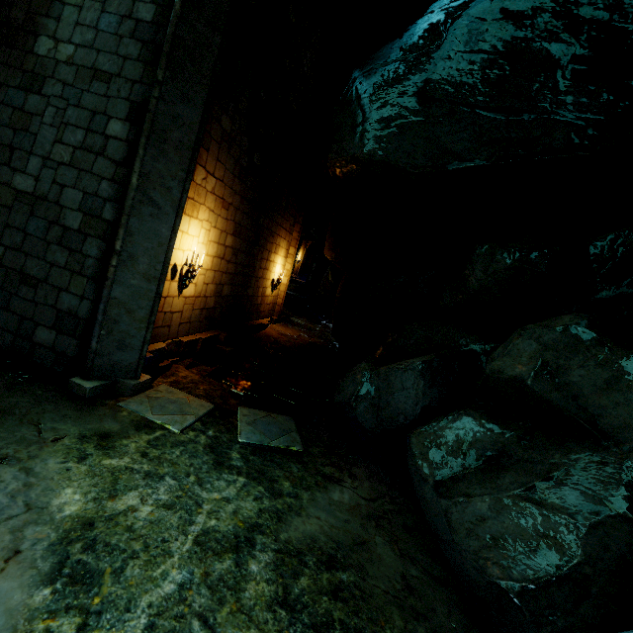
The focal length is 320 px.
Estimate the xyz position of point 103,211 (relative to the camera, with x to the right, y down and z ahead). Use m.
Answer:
(-3.50, -1.73, 5.20)

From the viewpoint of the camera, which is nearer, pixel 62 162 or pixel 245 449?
pixel 245 449

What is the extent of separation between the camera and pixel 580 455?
3.69m

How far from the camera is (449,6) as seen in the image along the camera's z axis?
5.32 m

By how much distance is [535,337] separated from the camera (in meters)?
4.25

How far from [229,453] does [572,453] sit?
4447 mm

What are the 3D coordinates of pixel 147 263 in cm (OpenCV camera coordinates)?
(-271, -85, 509)

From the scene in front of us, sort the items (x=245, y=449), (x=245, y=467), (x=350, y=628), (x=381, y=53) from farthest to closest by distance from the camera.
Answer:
(x=381, y=53) > (x=245, y=449) > (x=245, y=467) > (x=350, y=628)

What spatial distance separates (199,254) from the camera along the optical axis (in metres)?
6.70

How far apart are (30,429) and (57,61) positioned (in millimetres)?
6045

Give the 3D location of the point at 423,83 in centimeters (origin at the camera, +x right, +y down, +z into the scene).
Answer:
(184, -400, 543)

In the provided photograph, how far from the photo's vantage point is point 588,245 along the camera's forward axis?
509 cm

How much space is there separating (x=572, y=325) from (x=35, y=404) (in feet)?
23.1

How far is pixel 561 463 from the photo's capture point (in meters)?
3.76

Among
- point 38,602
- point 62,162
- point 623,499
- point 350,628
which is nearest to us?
point 38,602

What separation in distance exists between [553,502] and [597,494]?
43cm

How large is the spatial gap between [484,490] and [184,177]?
629 cm

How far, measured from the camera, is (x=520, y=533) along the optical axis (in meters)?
3.51

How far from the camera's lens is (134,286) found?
5.05 metres

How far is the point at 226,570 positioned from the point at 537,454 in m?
3.85

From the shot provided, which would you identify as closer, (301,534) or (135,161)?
(301,534)

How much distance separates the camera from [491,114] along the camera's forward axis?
202 inches

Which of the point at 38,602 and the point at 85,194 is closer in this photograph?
the point at 38,602
